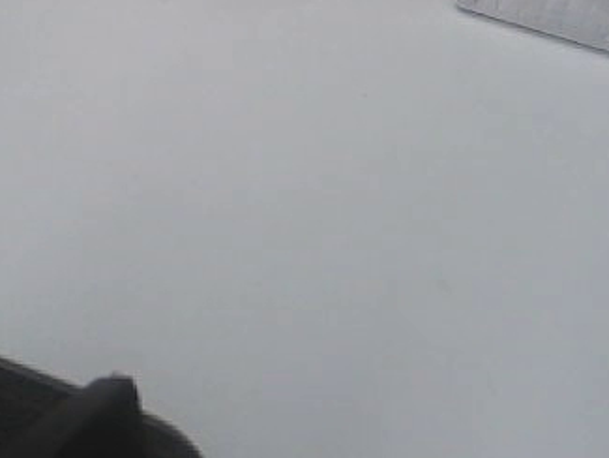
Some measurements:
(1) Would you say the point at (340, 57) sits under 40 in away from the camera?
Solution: Yes.
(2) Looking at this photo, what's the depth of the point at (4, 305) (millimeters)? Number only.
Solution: 390
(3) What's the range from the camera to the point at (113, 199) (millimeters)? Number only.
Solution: 410
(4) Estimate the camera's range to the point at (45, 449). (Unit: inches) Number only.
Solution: 4.0
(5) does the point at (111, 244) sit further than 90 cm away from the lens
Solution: No.
